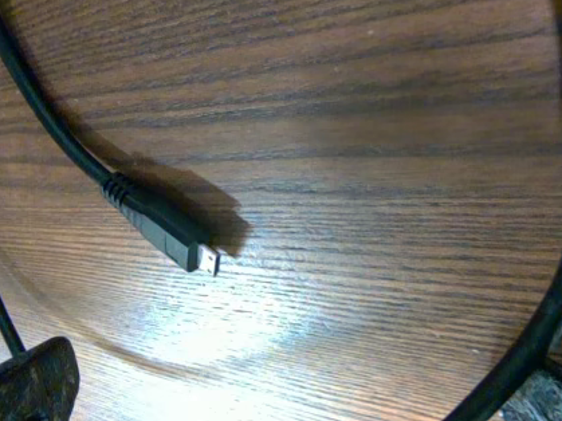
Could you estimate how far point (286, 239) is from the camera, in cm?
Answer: 11.8 cm
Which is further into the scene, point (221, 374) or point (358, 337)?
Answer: point (221, 374)
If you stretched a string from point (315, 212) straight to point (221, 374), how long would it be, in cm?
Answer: 7.7 cm
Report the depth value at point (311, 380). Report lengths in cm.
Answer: 13.1 cm
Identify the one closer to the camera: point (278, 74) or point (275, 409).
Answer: point (278, 74)
